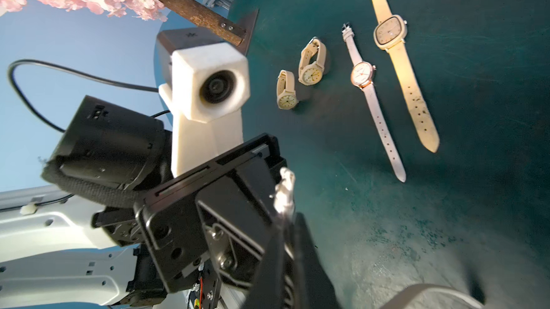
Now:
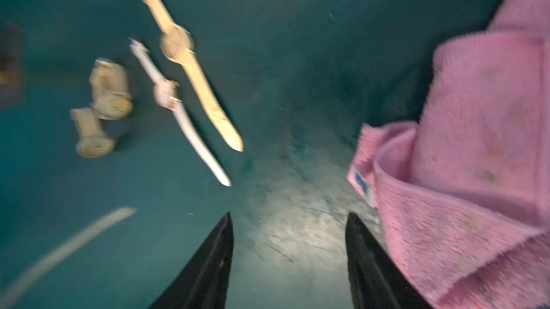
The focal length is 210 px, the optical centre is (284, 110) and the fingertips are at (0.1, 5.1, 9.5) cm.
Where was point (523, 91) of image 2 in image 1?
out of view
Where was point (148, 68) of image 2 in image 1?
[352, 50]
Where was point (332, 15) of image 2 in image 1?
out of view
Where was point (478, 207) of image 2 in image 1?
out of view
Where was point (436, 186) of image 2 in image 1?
out of view
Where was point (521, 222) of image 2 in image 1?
out of view
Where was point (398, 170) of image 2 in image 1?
out of view
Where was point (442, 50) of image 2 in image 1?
out of view
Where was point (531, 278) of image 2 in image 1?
out of view
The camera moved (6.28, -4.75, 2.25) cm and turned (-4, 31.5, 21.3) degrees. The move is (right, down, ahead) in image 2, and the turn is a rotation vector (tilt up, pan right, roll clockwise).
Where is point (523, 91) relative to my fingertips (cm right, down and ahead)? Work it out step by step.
Match in image 1: out of view, so can't triangulate
Depth by eye: about 11.3 cm
Right of the camera = (x - centre x) * depth / focal length = (523 - 284) * 11.3 / 210 = 12.9 cm
Down from the camera = (y - centre y) * depth / focal length = (91 - 110) * 11.3 / 210 = -1.0 cm
Offset = (right, down, depth) - fingertips = (12.9, -1.0, 11.3) - (0.1, 5.1, 9.5) = (12.8, -6.1, 1.8) cm
Would the fingertips close on that exact spot? no
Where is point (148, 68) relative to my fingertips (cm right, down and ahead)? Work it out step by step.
Match in image 1: (352, 50)
Lens distortion: small
Corrected for the turn = (352, 50) rotated by (4, -31.5, -21.3) degrees = (206, 34)
Disparity in x = 206 - 148 = 58 px
Pixels from centre = 206 - 284 = -78 px
Depth = (focal length * move right - pixels from centre * move ahead) / disparity = (210 * 6.28 - (-78) * 2.25) / 58 = (1318.8 - (-175.5)) / 58 = 1494.3 / 58 = 25.8 cm
Right of the camera: about -16.7 cm
Down from the camera: about -4.9 cm
Offset = (right, down, depth) - fingertips = (-16.7, -4.9, 25.8) - (0.1, 5.1, 9.5) = (-16.8, -10.0, 16.3) cm
Would the fingertips close on that exact spot? no
